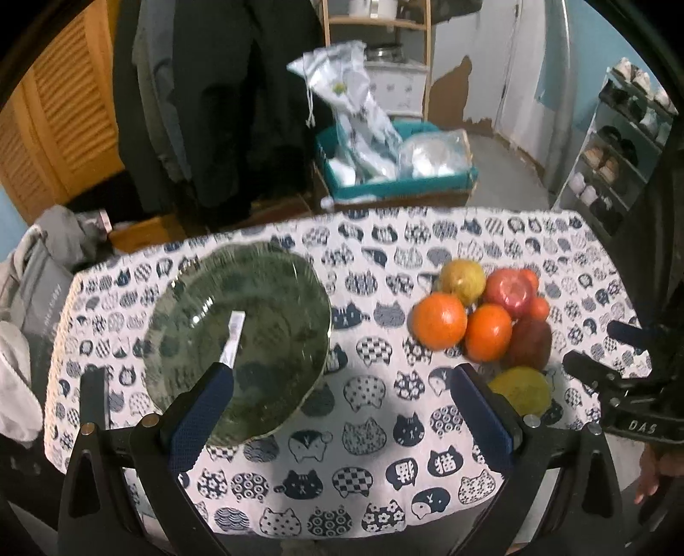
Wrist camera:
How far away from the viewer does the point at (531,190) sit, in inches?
43.4 in
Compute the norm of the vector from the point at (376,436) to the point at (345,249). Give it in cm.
23.1 cm
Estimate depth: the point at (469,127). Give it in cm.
144.0 cm
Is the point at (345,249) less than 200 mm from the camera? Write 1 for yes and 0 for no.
0
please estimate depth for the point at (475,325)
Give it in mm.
259 mm
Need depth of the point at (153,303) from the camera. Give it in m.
0.339 m
